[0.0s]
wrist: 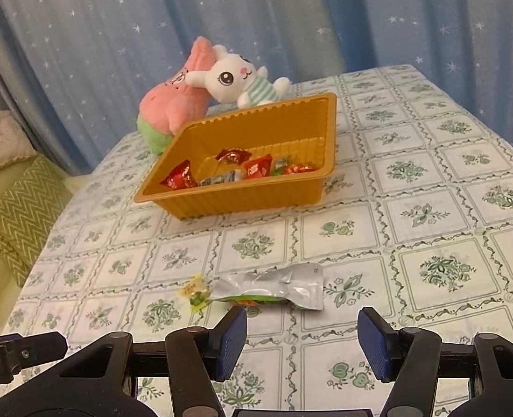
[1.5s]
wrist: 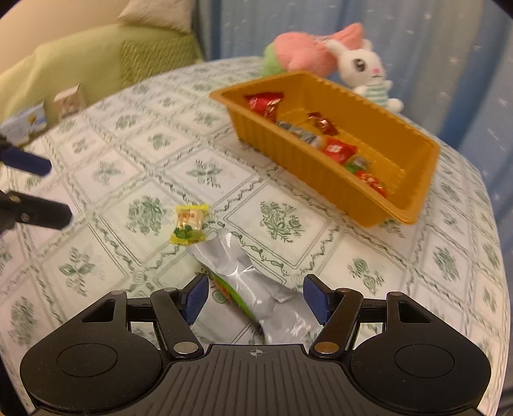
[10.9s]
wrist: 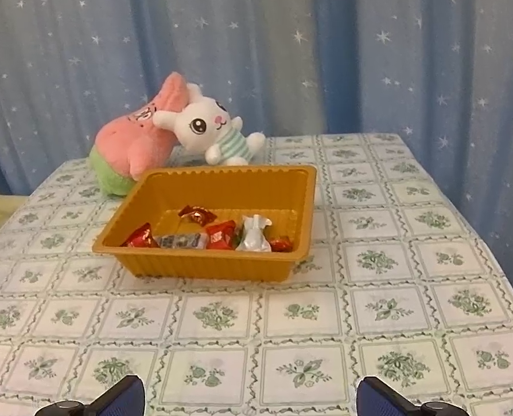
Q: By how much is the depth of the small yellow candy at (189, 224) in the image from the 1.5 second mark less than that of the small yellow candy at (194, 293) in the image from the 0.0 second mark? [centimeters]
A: 15.5 cm
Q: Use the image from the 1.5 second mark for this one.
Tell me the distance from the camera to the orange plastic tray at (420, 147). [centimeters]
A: approximately 28.1 cm
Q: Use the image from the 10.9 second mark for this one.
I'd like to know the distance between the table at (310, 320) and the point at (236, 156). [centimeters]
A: approximately 38.2 cm
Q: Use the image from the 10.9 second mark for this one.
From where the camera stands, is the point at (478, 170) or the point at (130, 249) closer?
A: the point at (130, 249)
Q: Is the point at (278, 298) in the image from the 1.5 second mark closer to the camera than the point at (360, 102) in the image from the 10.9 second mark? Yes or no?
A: yes
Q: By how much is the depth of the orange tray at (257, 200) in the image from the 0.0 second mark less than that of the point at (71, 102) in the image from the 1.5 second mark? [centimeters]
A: 34.6 cm
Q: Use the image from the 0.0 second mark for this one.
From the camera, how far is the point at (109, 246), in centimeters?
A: approximately 51.0 cm
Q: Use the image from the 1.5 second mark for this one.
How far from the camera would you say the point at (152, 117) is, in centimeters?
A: approximately 33.5 cm
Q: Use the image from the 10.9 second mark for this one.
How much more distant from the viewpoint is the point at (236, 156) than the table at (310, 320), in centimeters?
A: approximately 30.2 cm
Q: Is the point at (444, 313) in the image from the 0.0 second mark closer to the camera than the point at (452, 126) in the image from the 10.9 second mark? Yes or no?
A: yes
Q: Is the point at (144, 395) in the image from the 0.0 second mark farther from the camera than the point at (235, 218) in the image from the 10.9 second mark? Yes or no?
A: no
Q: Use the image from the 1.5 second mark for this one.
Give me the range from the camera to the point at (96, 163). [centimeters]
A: approximately 25.7 cm
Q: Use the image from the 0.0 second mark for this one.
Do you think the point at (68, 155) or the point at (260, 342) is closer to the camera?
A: the point at (260, 342)
